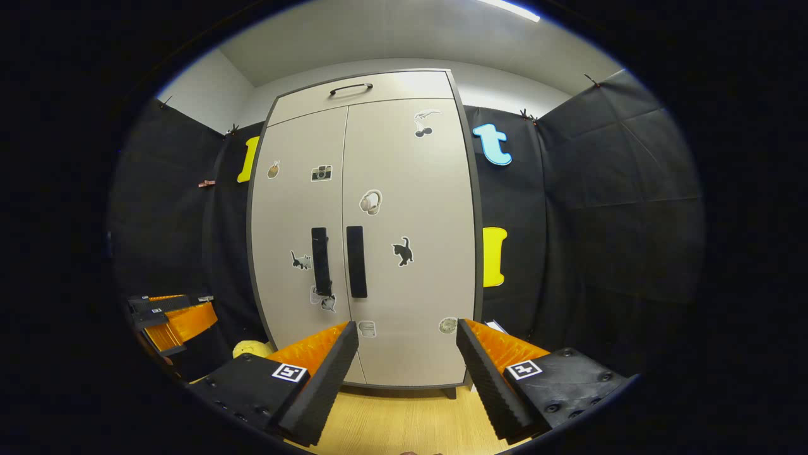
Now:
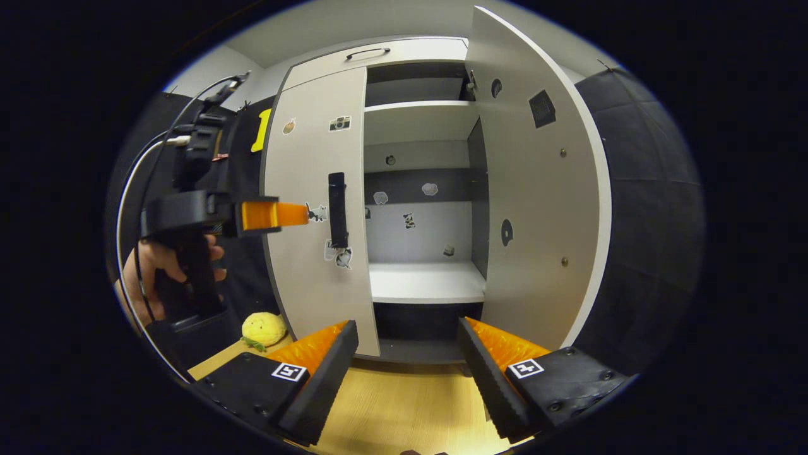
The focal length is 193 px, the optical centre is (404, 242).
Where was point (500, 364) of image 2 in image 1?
on the gripper
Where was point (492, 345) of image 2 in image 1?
on the gripper
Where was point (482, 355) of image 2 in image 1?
on the gripper
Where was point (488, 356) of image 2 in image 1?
on the gripper
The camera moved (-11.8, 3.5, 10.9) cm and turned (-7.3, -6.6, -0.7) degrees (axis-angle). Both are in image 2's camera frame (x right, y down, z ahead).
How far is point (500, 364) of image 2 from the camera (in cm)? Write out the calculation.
In image 1: it moves with the camera, so can't triangulate
Depth by eye ≈ 6.7 cm
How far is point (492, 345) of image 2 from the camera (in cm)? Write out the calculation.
In image 1: it moves with the camera, so can't triangulate
Depth by eye ≈ 8.9 cm
